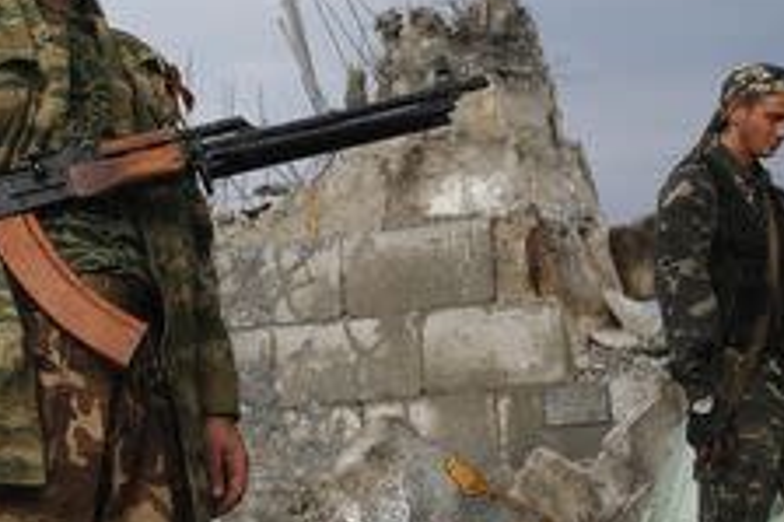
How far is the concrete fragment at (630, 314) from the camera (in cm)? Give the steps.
Edge pixels: (607, 306), (660, 307)
Real span ≈ 25.2 cm
Span in pixels = √((660 − 607)² + (307 − 306)²) = 53 px
Focal length ≈ 1660 px
Depth = focal length × real span ÷ span in pixels = 1660 × 25.2 ÷ 53 = 789.3 cm
